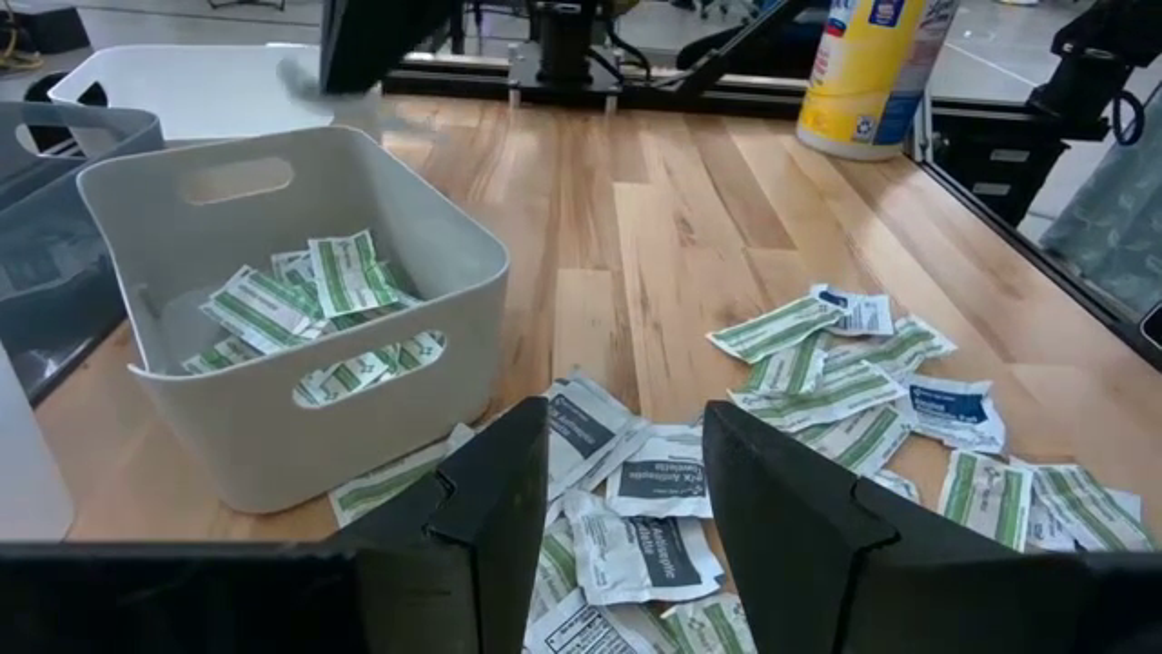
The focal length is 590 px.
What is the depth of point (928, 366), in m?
0.34
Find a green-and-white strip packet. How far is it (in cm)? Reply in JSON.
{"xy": [781, 327], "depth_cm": 35.4}
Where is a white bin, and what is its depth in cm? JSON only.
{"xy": [280, 451], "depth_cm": 21.3}
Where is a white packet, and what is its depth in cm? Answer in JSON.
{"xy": [647, 562], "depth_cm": 22.5}
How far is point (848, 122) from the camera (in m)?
0.54
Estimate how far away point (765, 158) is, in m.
0.56
